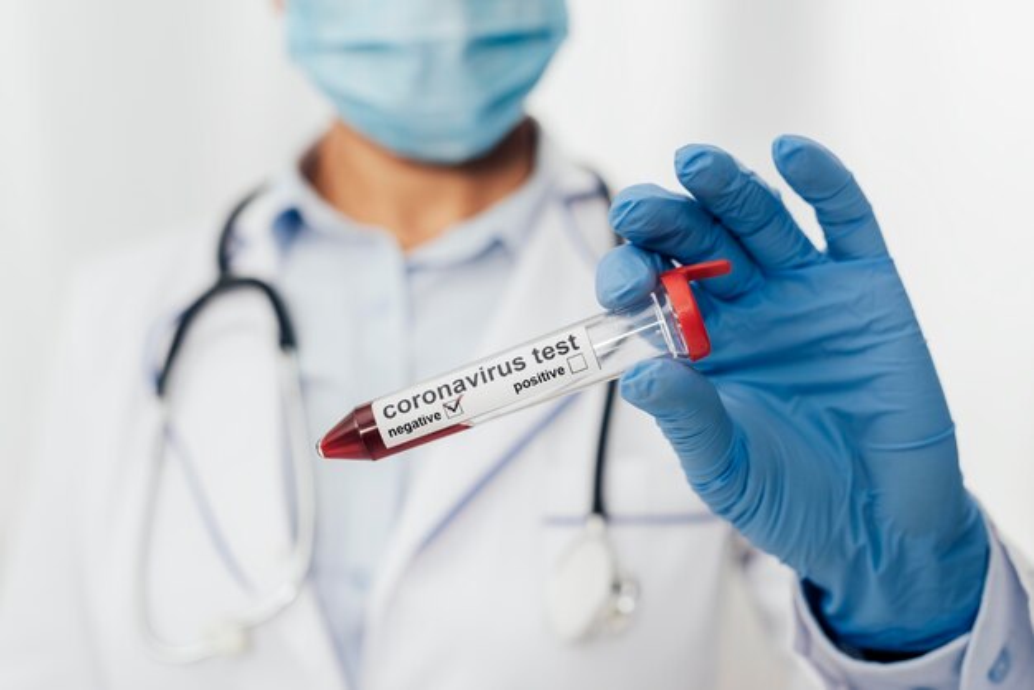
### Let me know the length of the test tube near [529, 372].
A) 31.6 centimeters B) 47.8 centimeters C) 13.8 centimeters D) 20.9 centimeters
C

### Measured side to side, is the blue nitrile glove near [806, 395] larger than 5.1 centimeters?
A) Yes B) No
A

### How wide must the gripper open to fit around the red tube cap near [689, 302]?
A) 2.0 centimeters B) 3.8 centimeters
A

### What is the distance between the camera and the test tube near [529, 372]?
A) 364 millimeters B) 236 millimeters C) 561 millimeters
C

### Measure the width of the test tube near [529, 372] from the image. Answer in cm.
1.9 centimeters

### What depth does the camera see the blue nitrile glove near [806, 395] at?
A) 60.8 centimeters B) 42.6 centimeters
A

